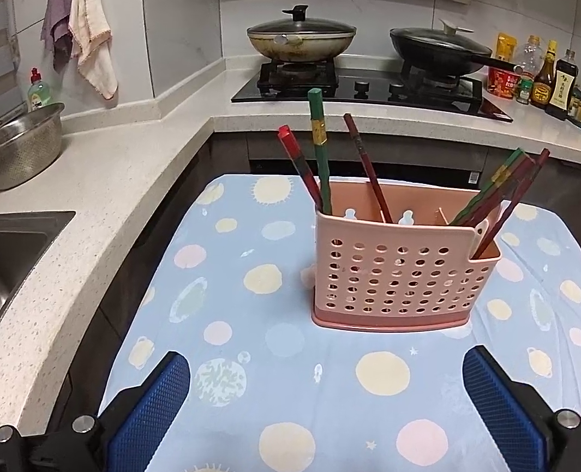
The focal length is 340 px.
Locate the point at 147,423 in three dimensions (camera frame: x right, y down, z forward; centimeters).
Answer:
(-4.3, 5.3, 7.9)

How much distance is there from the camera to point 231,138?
0.76 meters

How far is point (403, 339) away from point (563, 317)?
23.8 cm

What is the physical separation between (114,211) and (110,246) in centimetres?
7.4

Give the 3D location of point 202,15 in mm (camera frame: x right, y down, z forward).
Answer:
(-302, -712, 892)

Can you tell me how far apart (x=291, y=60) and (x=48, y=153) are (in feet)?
2.19

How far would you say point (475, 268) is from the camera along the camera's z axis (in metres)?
0.28

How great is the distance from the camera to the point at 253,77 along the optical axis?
100.2cm

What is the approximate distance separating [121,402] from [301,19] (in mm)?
986

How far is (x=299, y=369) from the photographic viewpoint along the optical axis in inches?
12.22

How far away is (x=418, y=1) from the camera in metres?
0.94

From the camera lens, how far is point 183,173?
60.1 cm

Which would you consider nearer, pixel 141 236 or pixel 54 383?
pixel 54 383

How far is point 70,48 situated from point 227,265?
0.70 m

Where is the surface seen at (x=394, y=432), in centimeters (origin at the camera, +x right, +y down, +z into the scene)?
(9.0, 17.6, 25.2)

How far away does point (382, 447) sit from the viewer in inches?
9.53

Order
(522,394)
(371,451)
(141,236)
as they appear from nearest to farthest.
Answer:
(522,394), (371,451), (141,236)

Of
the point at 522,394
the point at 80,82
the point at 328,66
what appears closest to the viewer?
the point at 522,394

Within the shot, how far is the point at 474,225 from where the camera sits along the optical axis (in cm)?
25.2

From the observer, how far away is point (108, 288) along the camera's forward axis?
394 millimetres

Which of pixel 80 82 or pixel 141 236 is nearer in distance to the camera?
pixel 141 236

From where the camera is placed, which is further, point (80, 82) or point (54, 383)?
point (80, 82)

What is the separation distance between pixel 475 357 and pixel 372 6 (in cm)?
126.6
